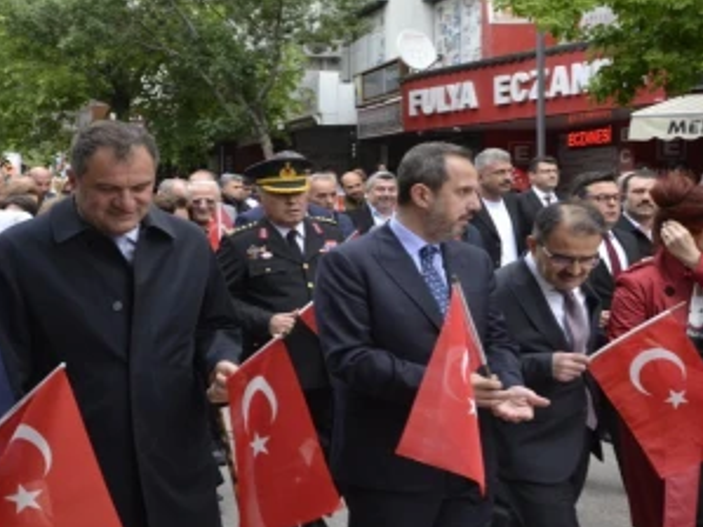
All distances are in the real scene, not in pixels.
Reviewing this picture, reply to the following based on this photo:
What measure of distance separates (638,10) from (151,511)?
32.4 feet

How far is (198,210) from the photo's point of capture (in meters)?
8.64

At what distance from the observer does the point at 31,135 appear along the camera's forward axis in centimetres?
2962

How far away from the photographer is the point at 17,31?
2296cm

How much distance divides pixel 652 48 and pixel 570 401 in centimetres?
875

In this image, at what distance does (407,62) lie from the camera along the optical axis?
22.5 meters

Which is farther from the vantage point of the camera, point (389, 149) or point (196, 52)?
point (389, 149)

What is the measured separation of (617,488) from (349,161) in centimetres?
2359

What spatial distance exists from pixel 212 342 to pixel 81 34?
17.9 meters

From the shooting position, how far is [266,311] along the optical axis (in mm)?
6725

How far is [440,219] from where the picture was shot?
412 cm

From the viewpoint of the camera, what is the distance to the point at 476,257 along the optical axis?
4330 millimetres

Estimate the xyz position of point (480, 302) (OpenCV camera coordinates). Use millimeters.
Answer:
(444, 133, 4280)

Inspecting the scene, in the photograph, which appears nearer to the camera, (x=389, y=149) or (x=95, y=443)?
(x=95, y=443)

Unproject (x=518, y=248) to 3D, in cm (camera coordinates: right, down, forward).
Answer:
(124, -11, 923)

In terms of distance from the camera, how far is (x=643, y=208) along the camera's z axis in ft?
27.0

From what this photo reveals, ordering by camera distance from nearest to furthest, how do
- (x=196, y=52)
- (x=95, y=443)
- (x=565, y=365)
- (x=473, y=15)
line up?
(x=95, y=443)
(x=565, y=365)
(x=196, y=52)
(x=473, y=15)

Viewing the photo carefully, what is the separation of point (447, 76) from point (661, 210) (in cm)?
1801

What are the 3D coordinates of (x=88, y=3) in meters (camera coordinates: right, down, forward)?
(-4.34, -4.29, 20.74)

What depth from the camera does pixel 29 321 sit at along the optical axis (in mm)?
3735

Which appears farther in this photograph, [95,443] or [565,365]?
[565,365]

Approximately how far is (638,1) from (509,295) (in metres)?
8.07

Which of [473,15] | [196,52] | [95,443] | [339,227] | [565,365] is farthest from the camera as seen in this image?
[473,15]
